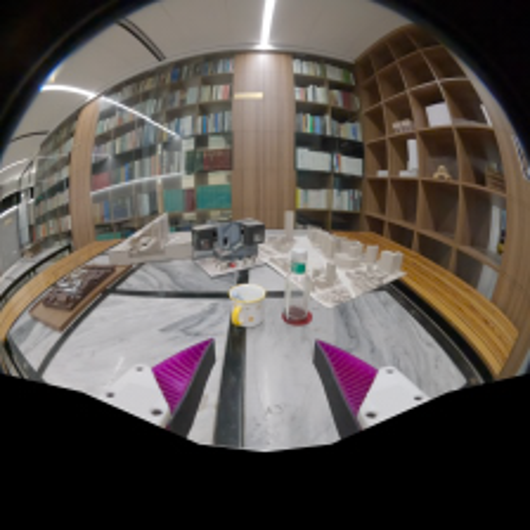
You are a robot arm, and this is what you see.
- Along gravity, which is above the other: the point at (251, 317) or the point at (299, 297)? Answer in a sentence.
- Of the point at (251, 317) and the point at (299, 297), the point at (299, 297) is higher.
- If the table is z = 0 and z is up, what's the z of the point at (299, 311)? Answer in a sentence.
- Measured up from the table, the point at (299, 311) is at 0.042 meters.
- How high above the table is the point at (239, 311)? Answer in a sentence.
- Measured up from the table, the point at (239, 311) is at 0.064 meters.
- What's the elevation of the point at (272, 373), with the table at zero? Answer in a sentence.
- Relative to the table, the height of the point at (272, 373) is 0.000 meters.
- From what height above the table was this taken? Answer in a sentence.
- The lens's height over the table is 0.360 meters.
